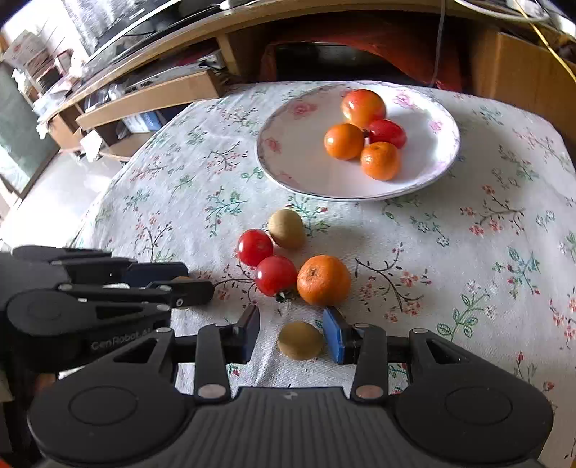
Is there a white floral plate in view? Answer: yes
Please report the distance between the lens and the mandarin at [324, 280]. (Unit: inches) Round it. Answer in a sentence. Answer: The mandarin at [324, 280] sits about 6 inches away.
